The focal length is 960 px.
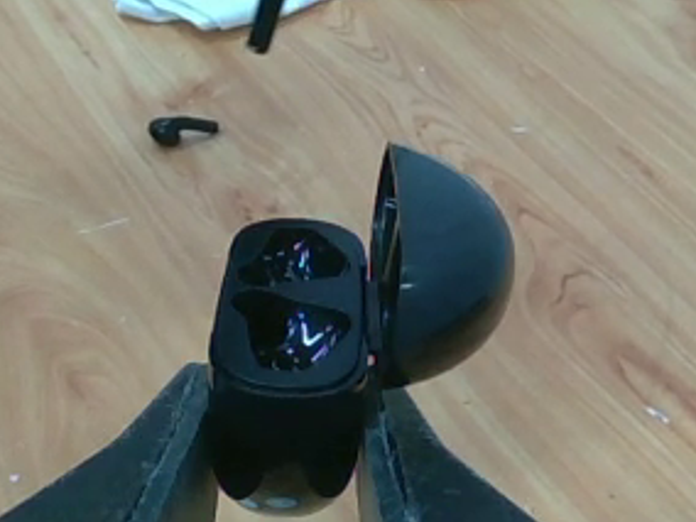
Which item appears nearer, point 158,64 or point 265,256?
point 265,256

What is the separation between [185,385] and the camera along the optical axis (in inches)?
5.26

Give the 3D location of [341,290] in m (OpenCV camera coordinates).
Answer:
(-0.001, 0.004, 0.129)

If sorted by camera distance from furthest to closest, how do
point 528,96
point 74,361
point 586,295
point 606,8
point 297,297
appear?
1. point 606,8
2. point 528,96
3. point 586,295
4. point 74,361
5. point 297,297

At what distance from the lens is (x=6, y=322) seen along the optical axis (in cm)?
37.2

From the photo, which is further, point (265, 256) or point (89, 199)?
point (89, 199)

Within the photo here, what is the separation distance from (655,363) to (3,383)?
247 millimetres

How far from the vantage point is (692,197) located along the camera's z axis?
43.2 centimetres

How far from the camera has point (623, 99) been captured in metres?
0.481

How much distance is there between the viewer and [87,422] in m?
0.341

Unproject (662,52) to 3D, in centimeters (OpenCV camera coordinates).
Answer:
(16.7, -11.1, 50.8)

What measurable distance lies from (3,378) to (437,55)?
27.5 cm

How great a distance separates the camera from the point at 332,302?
0.127 m

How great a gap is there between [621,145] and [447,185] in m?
0.352

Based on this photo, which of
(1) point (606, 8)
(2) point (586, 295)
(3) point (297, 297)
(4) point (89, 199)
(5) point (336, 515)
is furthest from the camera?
(1) point (606, 8)

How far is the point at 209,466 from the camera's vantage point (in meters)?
0.125

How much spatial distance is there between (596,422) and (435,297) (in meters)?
0.253

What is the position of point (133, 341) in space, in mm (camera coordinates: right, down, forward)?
(-83, 31, 367)

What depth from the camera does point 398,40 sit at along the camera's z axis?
50.8 cm

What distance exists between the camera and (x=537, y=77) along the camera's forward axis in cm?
49.1

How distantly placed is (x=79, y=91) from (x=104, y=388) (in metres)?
0.182
